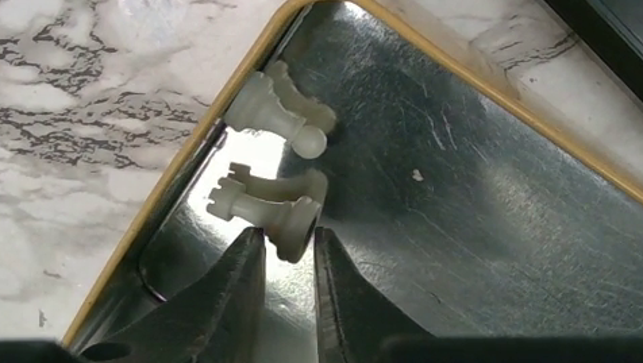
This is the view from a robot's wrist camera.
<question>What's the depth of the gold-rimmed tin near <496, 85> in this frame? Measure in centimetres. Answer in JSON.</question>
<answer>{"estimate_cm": 13.6}</answer>
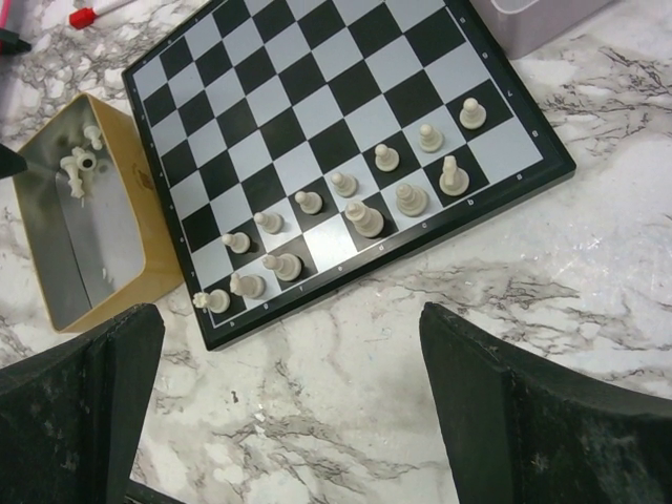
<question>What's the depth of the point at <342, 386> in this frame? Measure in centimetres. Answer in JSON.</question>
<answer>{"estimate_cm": 32.1}</answer>
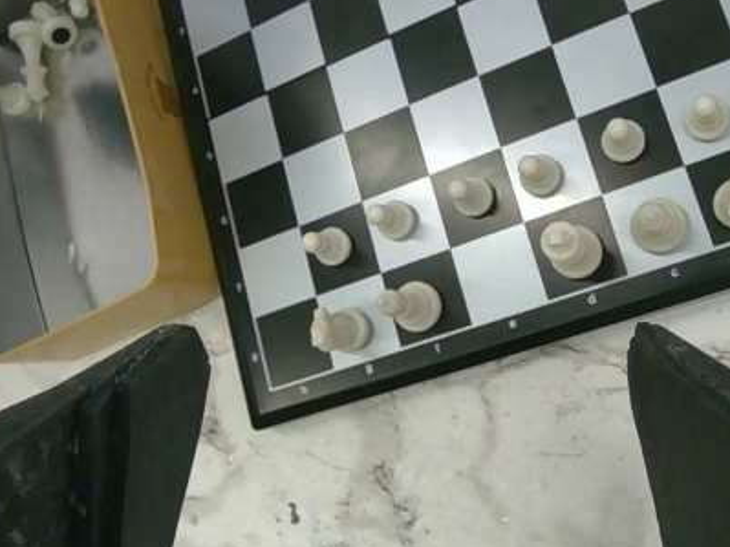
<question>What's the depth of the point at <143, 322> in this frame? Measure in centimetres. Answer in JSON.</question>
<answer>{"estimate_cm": 38.3}</answer>
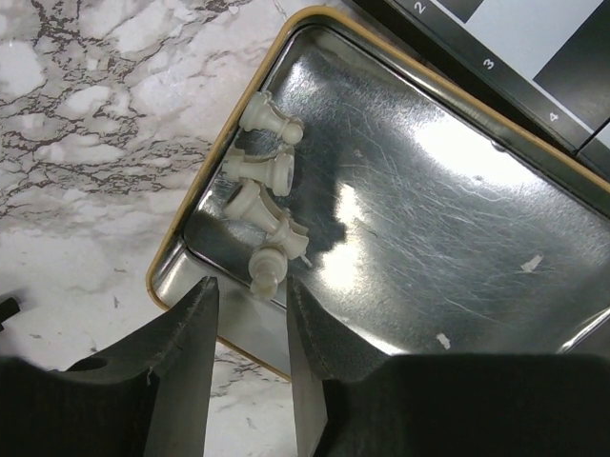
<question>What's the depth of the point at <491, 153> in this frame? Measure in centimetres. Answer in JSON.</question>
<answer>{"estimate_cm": 17.5}</answer>
